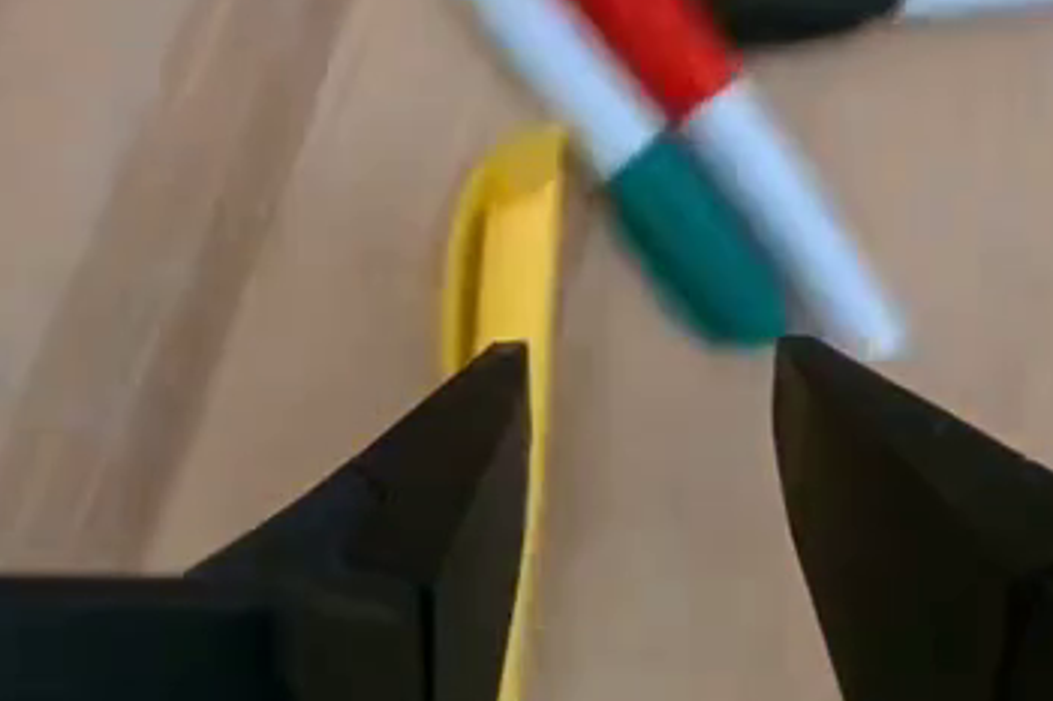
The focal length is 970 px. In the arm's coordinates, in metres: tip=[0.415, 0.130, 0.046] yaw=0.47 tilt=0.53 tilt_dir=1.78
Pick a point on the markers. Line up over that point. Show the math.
Markers: pixel (642, 16)
Going straight down, the gripper lands at: (571, 367)
Gap right in the picture ≈ 0.009 m
Gap up in the picture ≈ 0.055 m
Picture right, in the arm's axes = (cos(yaw), sin(yaw)) = (cos(0.47), sin(0.47)) = (0.892, 0.453)
Picture up, in the arm's axes = (-sin(yaw), cos(yaw)) = (-0.453, 0.892)
Move = gap right × picture right + gap up × picture up = 0.009 × (0.892, 0.453) + 0.055 × (-0.453, 0.892) = (-0.017, 0.053) m
Target = tip + move = (0.415, 0.130) + (-0.017, 0.053) = (0.398, 0.183) m
Distance to move = √((-0.017)² + 0.053²) = 0.056 m
Lined up to begin with (within 0.02 m)? 0.056 ≥ 0.02, so no
